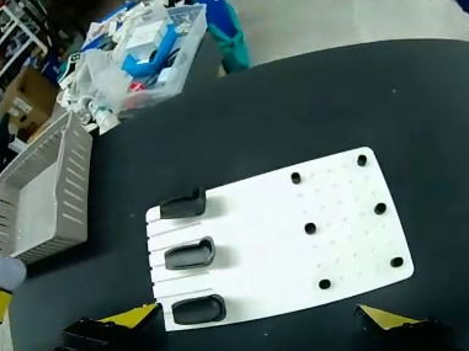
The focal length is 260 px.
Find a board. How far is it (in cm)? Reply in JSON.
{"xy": [278, 237], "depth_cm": 28.2}
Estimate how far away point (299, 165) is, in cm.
29.9
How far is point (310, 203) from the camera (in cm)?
28.4
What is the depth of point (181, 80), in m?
0.572
